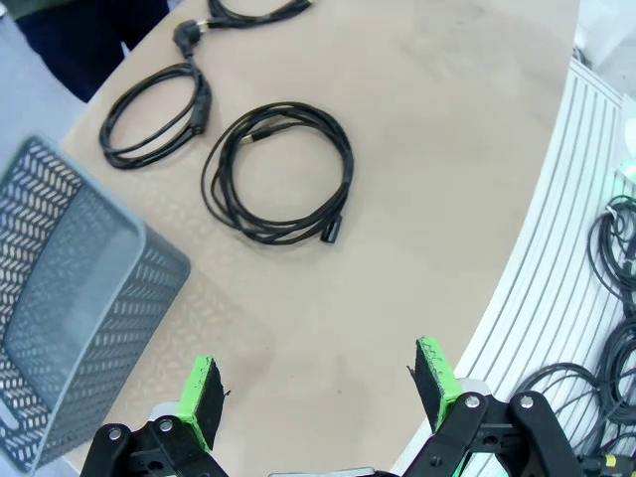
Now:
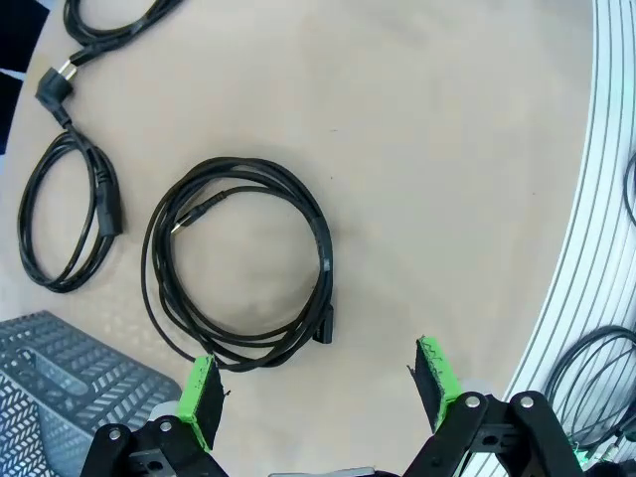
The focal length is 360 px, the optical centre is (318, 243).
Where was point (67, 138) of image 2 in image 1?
[183, 67]
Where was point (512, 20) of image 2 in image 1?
[501, 78]
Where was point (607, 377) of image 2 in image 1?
[567, 418]
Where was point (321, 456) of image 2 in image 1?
[293, 364]
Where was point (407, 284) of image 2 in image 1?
[400, 218]
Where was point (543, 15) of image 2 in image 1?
[524, 80]
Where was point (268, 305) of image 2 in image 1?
[294, 208]
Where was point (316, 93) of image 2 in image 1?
[365, 88]
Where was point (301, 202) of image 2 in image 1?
[340, 140]
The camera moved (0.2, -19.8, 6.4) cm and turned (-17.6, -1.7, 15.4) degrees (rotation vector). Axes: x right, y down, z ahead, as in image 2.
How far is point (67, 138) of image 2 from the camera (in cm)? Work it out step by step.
Same point in image 1: (183, 67)
Lens distortion: too large to triangulate
Depth by eye ≈ 28.3 cm
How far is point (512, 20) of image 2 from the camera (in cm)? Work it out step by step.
Same point in image 1: (501, 78)
Lens distortion: too large to triangulate
Depth by eye ≈ 25.0 cm
